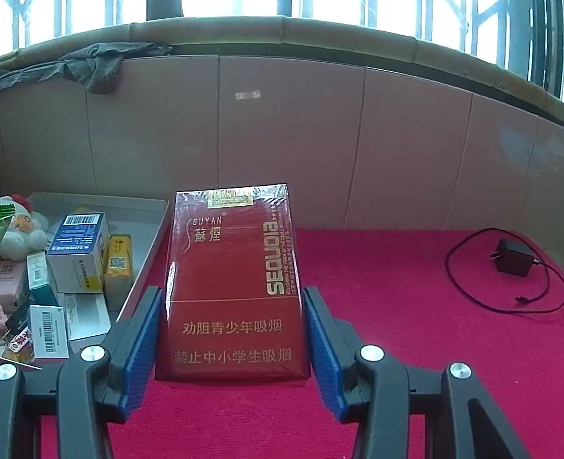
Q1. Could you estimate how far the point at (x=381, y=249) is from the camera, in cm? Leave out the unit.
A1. 45.7

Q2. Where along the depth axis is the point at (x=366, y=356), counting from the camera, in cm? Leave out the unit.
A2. 7.9

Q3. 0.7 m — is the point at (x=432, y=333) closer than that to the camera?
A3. Yes.

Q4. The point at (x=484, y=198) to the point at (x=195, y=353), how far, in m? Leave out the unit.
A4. 0.582

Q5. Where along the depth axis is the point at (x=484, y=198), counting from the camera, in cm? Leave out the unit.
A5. 49.7

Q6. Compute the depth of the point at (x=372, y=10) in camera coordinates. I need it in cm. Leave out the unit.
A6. 51.6

